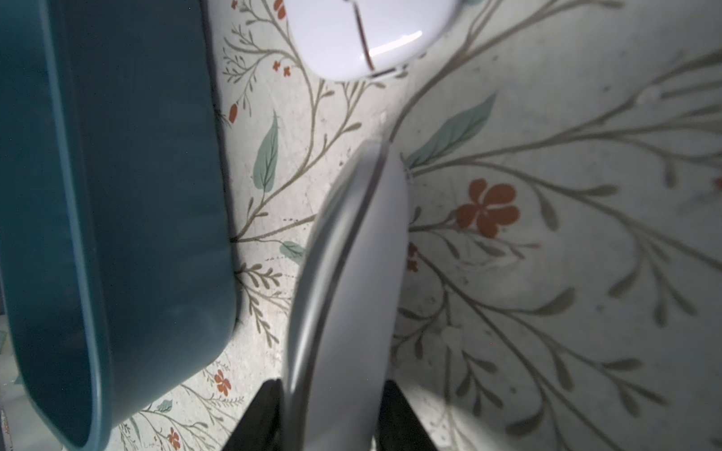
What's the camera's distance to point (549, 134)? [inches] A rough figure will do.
It's 3 in away.
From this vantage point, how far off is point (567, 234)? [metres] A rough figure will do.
It's roughly 0.08 m from the lens.
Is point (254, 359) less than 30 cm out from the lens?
yes
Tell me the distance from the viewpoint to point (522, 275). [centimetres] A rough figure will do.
Somewhere near 9 cm.
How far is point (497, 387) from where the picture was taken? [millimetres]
Point (497, 387) sits about 92 mm away.
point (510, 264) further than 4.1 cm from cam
yes
